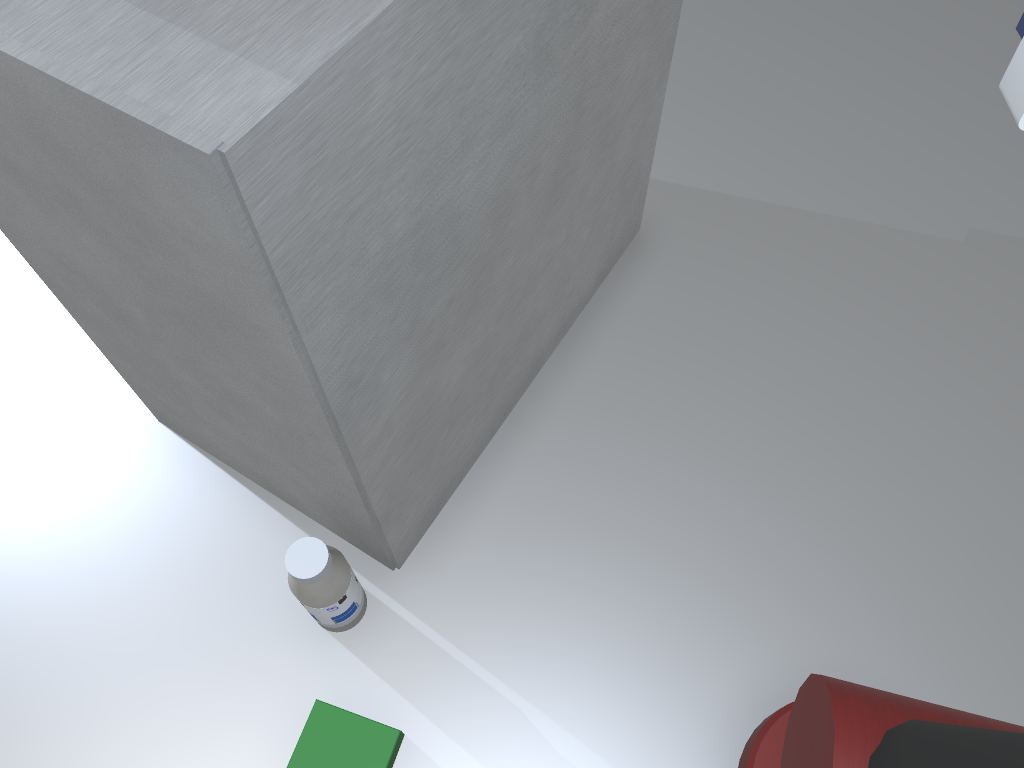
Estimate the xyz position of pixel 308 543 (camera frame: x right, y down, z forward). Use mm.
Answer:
(-142, 111, 562)

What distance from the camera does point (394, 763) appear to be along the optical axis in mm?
600

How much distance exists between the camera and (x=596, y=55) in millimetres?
529

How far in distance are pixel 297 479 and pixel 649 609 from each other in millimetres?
299

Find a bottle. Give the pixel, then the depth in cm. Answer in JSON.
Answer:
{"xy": [325, 584], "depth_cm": 56.9}

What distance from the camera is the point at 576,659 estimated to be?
0.64 m

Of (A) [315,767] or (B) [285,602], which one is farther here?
(B) [285,602]

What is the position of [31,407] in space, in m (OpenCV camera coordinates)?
(-0.451, 0.022, 0.758)

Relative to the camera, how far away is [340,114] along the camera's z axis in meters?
0.32

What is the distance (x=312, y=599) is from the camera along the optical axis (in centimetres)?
57.4

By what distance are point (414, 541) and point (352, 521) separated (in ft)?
0.26

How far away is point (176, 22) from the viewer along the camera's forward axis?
31.4 cm

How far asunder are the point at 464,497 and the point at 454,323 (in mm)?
226

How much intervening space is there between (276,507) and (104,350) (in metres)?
0.19

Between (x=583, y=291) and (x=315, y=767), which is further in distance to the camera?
(x=583, y=291)

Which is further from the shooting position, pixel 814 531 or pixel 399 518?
pixel 814 531

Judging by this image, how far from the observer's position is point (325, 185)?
33.6 centimetres

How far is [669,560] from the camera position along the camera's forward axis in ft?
2.22
